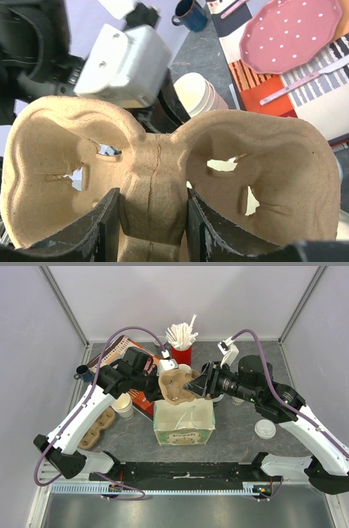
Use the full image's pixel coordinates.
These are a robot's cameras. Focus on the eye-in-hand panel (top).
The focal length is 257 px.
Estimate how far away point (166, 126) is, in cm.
22.8
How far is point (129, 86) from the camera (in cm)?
13.9
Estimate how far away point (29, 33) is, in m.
0.18
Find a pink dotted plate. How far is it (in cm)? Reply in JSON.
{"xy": [288, 33], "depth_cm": 53.7}
